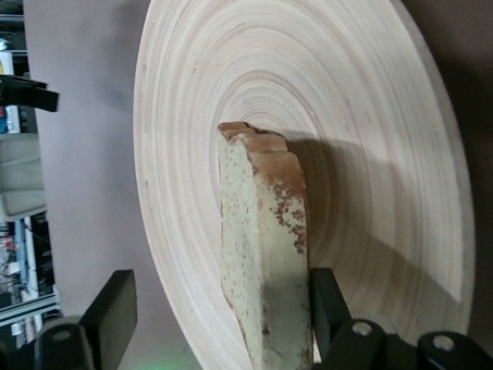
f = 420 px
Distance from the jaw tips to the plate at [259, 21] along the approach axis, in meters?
The approach depth from the fingertips to the plate at [259, 21] is about 0.093m.
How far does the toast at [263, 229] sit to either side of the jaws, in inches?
The sideways correction needed to align the end effector with the toast at [263, 229] is 0.6in to the right.
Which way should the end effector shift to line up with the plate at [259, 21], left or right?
Relative to the end effector, the plate at [259, 21] falls on the right.
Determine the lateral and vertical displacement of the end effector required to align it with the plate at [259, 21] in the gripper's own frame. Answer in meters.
To line the gripper up with the plate at [259, 21] in its own frame, it should move 0.017m to the right and 0.114m up.
